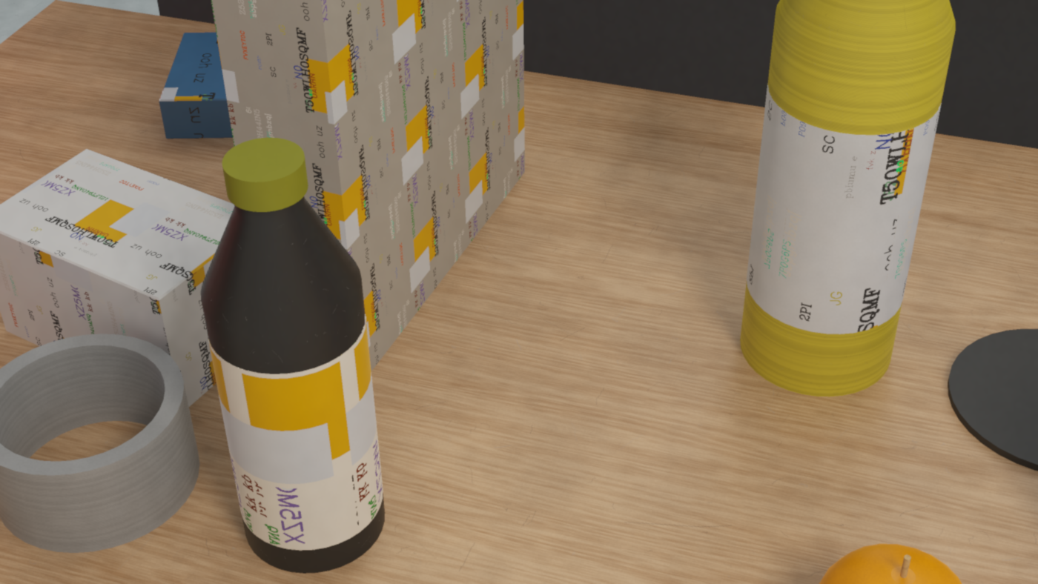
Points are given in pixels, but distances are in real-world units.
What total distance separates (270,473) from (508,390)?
6.32 inches

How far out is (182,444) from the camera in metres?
0.641

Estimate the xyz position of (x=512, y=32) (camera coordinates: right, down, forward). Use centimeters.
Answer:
(-0.3, -14.3, 79.0)

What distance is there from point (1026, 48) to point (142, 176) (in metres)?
0.612

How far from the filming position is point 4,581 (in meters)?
0.618

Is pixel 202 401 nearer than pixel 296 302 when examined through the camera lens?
No

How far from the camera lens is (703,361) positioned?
2.384 ft

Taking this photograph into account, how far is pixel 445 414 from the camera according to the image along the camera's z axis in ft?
2.289

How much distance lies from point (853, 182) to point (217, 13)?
28.3 cm

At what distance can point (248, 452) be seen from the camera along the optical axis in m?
0.583

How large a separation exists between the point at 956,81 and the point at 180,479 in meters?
0.644

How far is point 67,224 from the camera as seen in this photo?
0.704 metres

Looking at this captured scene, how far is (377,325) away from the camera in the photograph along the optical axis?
0.715 m

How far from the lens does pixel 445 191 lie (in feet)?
2.481

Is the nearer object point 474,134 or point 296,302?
point 296,302

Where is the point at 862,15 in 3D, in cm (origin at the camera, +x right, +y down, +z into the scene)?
(14.0, -11.3, 58.6)

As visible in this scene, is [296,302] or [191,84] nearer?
[296,302]

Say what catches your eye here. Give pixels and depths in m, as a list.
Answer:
- bottle [292,368]: 0.549 m
